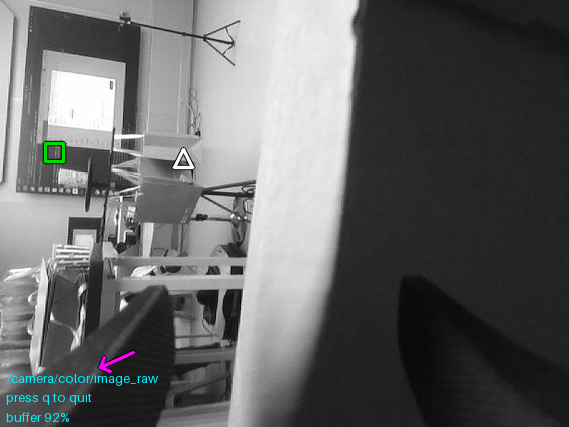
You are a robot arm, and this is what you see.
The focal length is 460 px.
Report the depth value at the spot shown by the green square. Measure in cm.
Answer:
About 494cm.
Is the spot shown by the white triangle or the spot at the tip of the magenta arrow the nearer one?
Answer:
The spot at the tip of the magenta arrow.
